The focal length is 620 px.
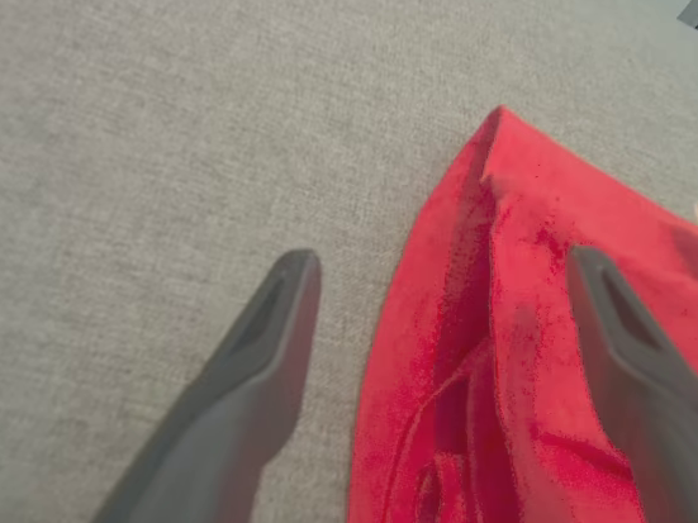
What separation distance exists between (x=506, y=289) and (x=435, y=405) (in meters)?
0.028

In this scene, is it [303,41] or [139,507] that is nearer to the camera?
[139,507]

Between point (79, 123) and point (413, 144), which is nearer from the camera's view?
point (79, 123)

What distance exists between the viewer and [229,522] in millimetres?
69

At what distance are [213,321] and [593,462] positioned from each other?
0.083 m

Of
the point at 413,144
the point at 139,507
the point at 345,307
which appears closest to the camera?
the point at 139,507

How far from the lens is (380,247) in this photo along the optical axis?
148mm

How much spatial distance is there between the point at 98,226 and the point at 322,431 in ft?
0.196

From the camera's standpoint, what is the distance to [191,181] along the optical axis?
14.3cm

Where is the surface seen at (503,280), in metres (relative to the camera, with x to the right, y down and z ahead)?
(0.033, 0.004, 0.129)

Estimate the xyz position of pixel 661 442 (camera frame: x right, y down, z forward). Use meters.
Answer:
(0.036, 0.021, 0.068)

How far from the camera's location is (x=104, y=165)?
139 mm

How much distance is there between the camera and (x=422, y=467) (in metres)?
0.116

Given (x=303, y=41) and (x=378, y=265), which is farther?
(x=303, y=41)

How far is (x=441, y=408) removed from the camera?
0.122 m

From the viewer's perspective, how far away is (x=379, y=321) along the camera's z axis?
13.7cm

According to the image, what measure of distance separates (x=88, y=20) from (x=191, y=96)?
0.109 ft

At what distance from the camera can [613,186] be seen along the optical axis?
0.164 m

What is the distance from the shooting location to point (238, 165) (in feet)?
0.490

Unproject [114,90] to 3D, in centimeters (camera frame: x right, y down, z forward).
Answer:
(-5.4, -4.0, 15.1)

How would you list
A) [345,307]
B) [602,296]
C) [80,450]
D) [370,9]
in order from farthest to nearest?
[370,9]
[345,307]
[80,450]
[602,296]

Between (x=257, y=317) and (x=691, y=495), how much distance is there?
0.188 feet

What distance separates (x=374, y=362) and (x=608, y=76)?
0.568ft
